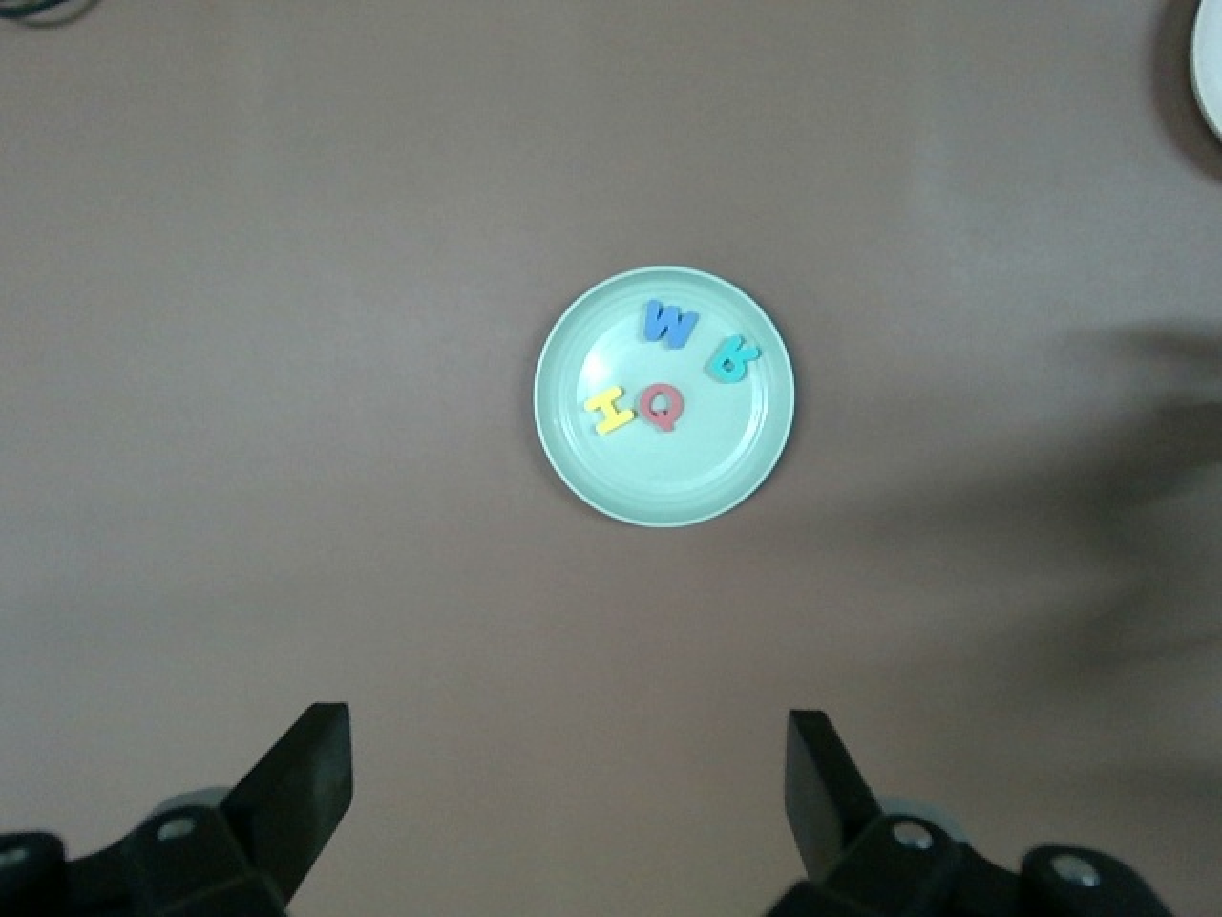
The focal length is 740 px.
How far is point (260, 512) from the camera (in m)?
0.62
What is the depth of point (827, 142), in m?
0.56
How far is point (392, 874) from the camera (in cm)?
65.4
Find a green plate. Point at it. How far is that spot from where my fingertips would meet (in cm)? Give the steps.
Where the fingertips would meet: at (570, 746), depth: about 16.4 cm
Green plate: at (663, 459), depth: about 59.3 cm
Forward = object depth - fingertip depth = 59.3 - 16.4 = 42.9 cm
Right of the fingertips: about 4.7 cm
Down from the fingertips: about -6.8 cm
Distance = sqrt(forward^2 + right^2 + down^2) = sqrt(42.9^2 + 4.7^2 + (-6.8)^2) = 43.7 cm
